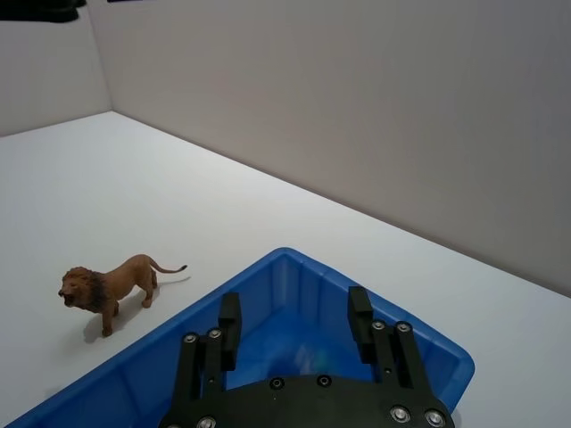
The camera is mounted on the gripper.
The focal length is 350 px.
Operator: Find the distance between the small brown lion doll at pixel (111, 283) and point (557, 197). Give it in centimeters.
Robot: roughly 43.6 centimeters
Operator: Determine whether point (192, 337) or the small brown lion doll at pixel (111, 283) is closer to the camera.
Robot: point (192, 337)
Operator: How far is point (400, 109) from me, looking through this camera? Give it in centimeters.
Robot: roughly 41.3 centimeters
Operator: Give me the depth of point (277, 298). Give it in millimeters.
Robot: roughly 340 millimeters
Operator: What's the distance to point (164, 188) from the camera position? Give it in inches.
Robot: roughly 21.7 inches
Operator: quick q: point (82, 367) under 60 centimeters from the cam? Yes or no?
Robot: yes
